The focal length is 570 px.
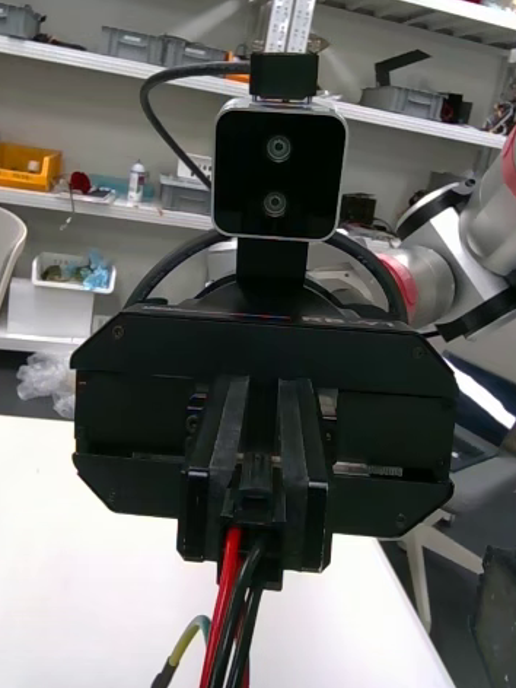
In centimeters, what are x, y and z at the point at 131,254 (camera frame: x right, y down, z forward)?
(-61.4, -43.8, 274.4)

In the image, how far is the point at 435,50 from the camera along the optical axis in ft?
9.028

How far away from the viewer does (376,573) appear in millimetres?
746

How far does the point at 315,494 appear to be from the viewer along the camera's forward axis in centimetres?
12.1

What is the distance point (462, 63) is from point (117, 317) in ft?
10.346

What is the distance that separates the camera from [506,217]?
0.358 metres

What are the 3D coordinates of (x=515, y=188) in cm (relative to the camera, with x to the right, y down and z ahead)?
(15.5, -9.4, 34.3)

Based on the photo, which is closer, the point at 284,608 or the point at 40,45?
the point at 284,608

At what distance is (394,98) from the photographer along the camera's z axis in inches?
96.62

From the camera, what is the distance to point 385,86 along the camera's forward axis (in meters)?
2.492

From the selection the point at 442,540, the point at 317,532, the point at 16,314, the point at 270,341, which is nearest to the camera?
the point at 317,532

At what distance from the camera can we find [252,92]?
0.614 feet

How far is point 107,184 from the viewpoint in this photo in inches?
101.77

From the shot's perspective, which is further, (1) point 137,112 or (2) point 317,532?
(1) point 137,112

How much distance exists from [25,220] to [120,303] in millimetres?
588

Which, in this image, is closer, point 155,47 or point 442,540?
point 442,540

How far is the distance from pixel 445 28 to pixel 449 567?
234.1 centimetres

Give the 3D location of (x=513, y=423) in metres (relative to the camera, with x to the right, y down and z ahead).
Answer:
(0.715, 0.221, 1.637)

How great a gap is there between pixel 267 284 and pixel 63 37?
277.0cm

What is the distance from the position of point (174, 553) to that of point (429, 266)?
0.491 meters

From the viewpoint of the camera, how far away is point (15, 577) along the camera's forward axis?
61.9 centimetres

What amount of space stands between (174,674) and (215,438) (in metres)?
0.507

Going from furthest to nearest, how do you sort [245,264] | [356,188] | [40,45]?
[356,188], [40,45], [245,264]
